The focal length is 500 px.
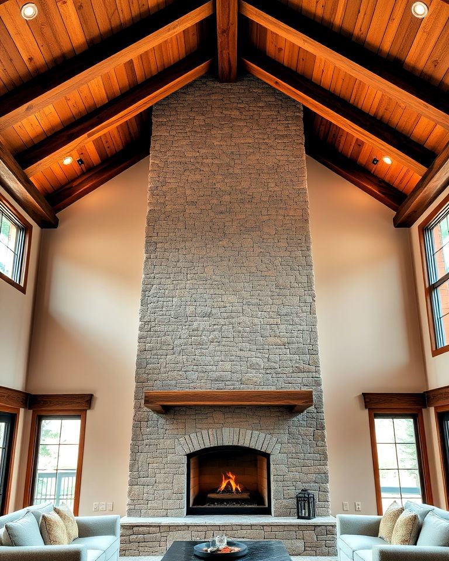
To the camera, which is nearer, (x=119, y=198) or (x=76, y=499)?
(x=76, y=499)

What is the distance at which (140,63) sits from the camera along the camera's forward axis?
674 centimetres

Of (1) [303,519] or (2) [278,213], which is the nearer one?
(1) [303,519]

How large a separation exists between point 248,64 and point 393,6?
9.29 ft

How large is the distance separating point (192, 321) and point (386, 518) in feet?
10.9

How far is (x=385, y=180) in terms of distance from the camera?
7746 mm

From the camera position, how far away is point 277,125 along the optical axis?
7.74m

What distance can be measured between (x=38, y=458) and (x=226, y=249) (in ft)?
12.8

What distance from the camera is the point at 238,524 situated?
5.90m

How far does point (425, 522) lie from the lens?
4.26m

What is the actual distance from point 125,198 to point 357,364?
4388 millimetres

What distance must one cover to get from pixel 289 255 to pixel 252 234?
0.61 m

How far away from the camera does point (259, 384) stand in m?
6.57

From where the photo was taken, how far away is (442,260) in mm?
6809

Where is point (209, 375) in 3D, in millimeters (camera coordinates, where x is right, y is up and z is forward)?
(-205, -1256, 6602)

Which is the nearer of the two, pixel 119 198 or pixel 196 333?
pixel 196 333

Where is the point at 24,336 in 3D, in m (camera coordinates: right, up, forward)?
(-2.82, -0.79, 7.04)

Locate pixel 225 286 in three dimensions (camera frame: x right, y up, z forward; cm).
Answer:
(2, -8, 700)

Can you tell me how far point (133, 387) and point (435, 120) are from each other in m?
5.15

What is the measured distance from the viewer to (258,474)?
22.4 ft

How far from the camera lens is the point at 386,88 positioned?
18.8 ft
